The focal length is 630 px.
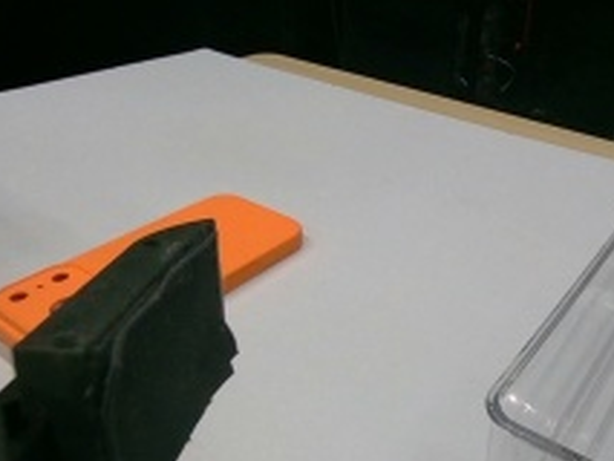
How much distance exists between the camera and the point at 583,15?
1.735 meters

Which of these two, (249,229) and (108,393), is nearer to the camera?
(108,393)

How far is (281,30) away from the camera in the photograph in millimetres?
1606

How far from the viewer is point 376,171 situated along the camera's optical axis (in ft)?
1.498

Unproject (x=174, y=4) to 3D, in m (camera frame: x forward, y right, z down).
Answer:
(1.270, -0.253, -0.444)

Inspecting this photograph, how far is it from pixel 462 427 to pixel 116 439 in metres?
0.203

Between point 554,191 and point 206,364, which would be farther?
point 554,191

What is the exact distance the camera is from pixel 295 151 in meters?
0.491

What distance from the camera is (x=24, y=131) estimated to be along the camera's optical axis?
0.539 m

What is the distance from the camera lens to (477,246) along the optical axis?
0.363 m

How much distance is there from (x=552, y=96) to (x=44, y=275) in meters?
1.920

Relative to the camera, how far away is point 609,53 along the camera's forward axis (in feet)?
5.377

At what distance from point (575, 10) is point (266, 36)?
94.2cm

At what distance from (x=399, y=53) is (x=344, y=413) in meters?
1.617

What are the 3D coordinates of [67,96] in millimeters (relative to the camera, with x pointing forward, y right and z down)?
(613, -215, -124)

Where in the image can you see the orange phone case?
(252,234)

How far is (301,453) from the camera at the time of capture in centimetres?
24.3

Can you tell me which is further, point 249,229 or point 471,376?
point 249,229
